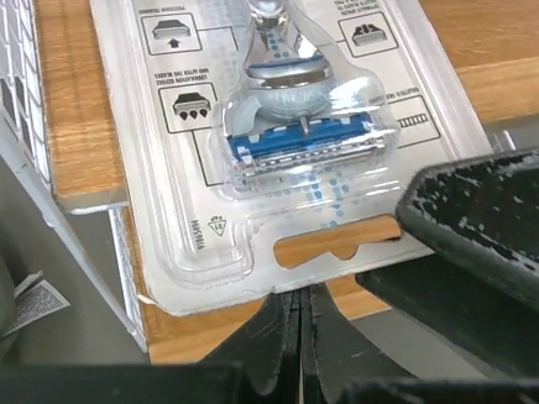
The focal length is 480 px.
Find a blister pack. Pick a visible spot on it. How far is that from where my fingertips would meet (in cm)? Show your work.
Where the fingertips would meet: pixel (301, 284), depth: about 14.9 cm
Blister pack: pixel (284, 88), depth: about 11.7 cm
Forward = object depth - fingertip depth = 11.7 - 14.9 = -3.2 cm
Right of the fingertips: about -0.4 cm
Down from the fingertips: about -5.2 cm
Total distance = sqrt(forward^2 + right^2 + down^2) = sqrt((-3.2)^2 + (-0.4)^2 + (-5.2)^2) = 6.1 cm
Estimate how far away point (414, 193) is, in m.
0.09
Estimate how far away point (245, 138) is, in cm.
11.9
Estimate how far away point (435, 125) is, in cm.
13.8
